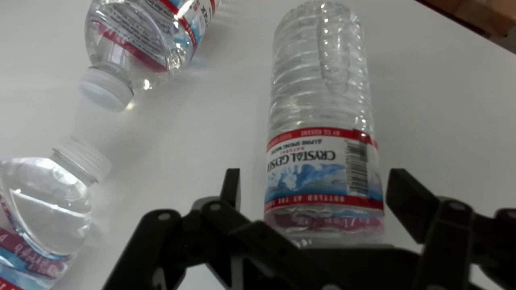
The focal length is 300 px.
If the camera swivels sideways, in which direction, right or left, is the similar bottle at pixel [144, 32] lost before it is ever centred? Return JSON.
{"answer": "right"}

Suppose the left side of the image were blacked out. Would the similar bottle at pixel [144, 32] be hidden? Return JSON.
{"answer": "yes"}

